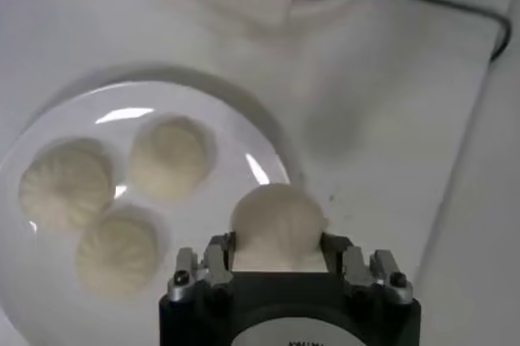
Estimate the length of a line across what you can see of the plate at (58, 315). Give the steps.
Real size ≈ 31.0 cm
Edges: (17, 328), (206, 94)
Size in the image = √((206 - 17)² + (328 - 94)²) = 301 px
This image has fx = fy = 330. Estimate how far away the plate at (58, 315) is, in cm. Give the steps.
Distance = focal length · real size / size in the image = 330 · 31.0 / 301 = 34.0 cm
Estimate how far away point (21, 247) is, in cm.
33.2
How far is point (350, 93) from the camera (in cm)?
41.3
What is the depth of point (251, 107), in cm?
39.0
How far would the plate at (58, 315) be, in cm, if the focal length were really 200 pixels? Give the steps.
Distance = focal length · real size / size in the image = 200 · 31.0 / 301 = 20.6 cm
